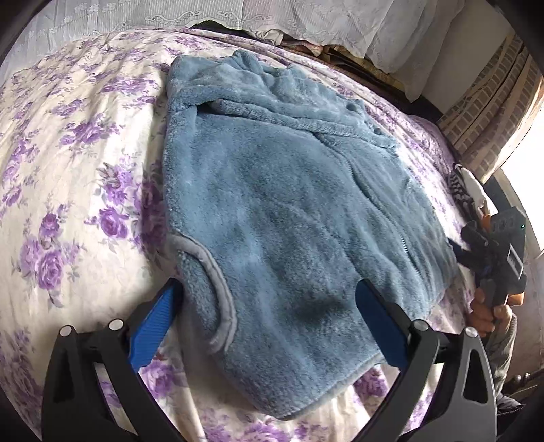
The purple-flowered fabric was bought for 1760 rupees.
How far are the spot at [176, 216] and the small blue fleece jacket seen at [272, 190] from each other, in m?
About 0.068 metres.
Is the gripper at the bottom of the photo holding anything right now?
No, its blue-tipped fingers are open and nothing is gripped between them.
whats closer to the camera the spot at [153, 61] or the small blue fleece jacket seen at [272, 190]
The closer one is the small blue fleece jacket seen at [272, 190].
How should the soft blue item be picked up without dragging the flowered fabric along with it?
Pinch only the blue cloth at a raised fold and lift it gently straight up.
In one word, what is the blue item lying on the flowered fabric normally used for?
Wearing
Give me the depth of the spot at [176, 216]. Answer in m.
Maybe 0.107 metres.
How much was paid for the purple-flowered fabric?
1760 rupees
